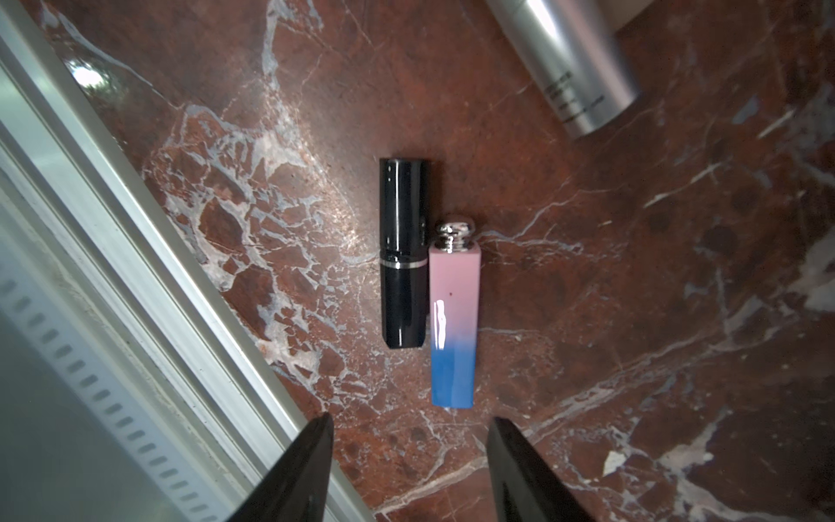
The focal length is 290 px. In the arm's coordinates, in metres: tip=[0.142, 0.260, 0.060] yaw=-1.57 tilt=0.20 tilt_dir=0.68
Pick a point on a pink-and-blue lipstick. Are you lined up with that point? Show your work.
Pink-and-blue lipstick: pixel (454, 312)
Where the gripper would land: (423, 335)
Gap right in the picture ≈ 0.014 m
Gap up in the picture ≈ 0.023 m
Picture right, in the arm's axes = (cos(yaw), sin(yaw)) = (cos(-1.57), sin(-1.57)) = (0.001, -1.000)
Picture up, in the arm's axes = (-sin(yaw), cos(yaw)) = (1.000, 0.001)
Move = gap right · picture right + gap up · picture up = 0.014 · (0.001, -1.000) + 0.023 · (1.000, 0.001) = (0.023, -0.014) m
Target = tip + move = (0.142, 0.260) + (0.023, -0.014) = (0.165, 0.246) m
Distance to move = √(0.023² + (-0.014)²) = 0.027 m
Lined up (within 0.02 m)? 0.027 ≥ 0.02, so no
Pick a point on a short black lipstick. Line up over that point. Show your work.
Short black lipstick: pixel (403, 253)
Where the gripper would land: (423, 335)
Gap right in the picture ≈ -0.007 m
Gap up in the picture ≈ 0.045 m
Picture right, in the arm's axes = (cos(yaw), sin(yaw)) = (cos(-1.57), sin(-1.57)) = (0.001, -1.000)
Picture up, in the arm's axes = (-sin(yaw), cos(yaw)) = (1.000, 0.001)
Move = gap right · picture right + gap up · picture up = -0.007 · (0.001, -1.000) + 0.045 · (1.000, 0.001) = (0.045, 0.007) m
Target = tip + move = (0.142, 0.260) + (0.045, 0.007) = (0.187, 0.267) m
Distance to move = √(0.045² + 0.007²) = 0.046 m
Lined up before moving (within 0.02 m)? 0.046 ≥ 0.02, so no
